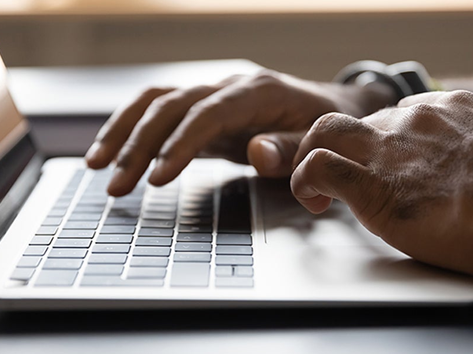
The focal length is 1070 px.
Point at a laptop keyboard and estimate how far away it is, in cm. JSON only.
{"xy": [143, 236], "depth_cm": 47.5}
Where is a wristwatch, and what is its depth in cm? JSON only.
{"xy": [389, 75], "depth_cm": 62.0}
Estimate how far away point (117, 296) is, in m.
0.421
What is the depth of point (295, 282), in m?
0.434
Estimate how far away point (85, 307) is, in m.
0.422
